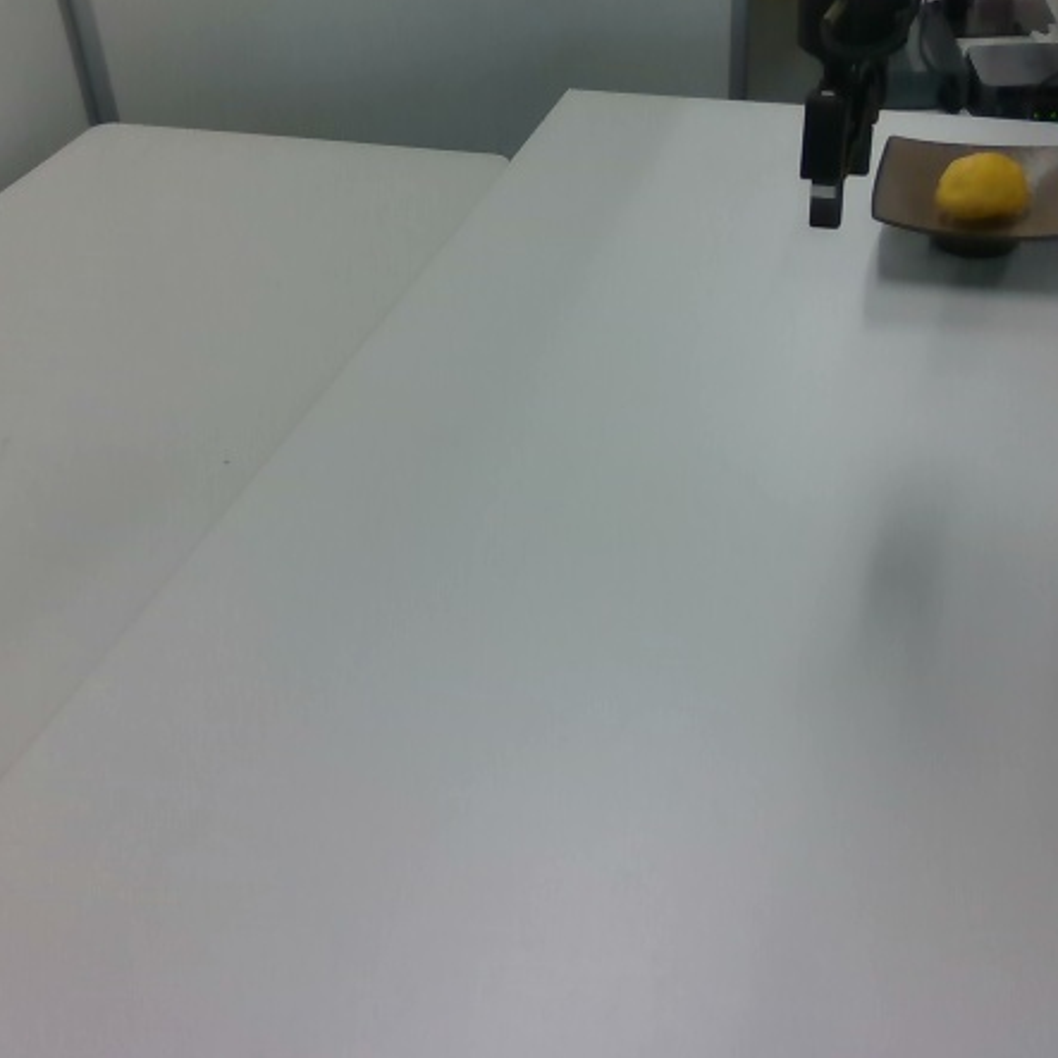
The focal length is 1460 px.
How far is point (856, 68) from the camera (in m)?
0.972
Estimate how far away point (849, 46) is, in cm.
96.4
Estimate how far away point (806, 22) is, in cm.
97.7
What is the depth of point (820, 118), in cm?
96.7
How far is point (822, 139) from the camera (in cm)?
97.2
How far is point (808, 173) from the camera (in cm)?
98.7
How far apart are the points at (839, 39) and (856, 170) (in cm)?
15.2
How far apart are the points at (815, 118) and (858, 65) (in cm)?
4.6
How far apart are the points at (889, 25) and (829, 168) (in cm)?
9.8
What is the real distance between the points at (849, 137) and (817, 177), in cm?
4.0
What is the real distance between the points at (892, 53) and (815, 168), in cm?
8.9
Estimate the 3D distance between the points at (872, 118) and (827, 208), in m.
0.100
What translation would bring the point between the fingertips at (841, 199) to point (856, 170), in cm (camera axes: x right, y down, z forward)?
1.8, -2.7, 2.9
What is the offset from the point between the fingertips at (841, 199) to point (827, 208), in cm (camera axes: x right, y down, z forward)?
-2.3, 1.7, -5.2
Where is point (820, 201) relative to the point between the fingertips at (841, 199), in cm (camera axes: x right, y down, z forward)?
-2.8, 1.2, -5.3
